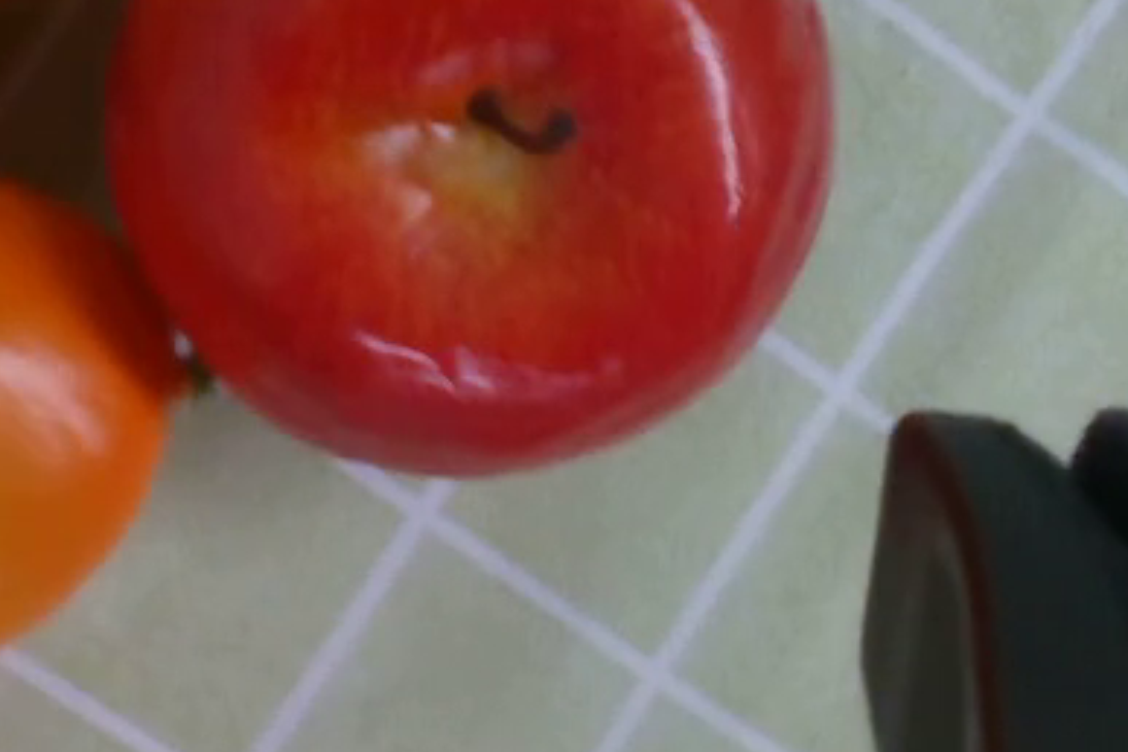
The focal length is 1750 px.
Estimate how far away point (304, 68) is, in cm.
17.5
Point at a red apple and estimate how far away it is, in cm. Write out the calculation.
Location: (473, 88)
Edge pixels: (109, 119), (832, 119)
Size in pixels = 832 - 109 = 723 px
True size: about 7.8 cm
Depth = focal length * true size / size in pixels = 1750 * 7.8 / 723 = 18.9 cm
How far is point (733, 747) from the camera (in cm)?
25.1
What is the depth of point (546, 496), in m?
0.246
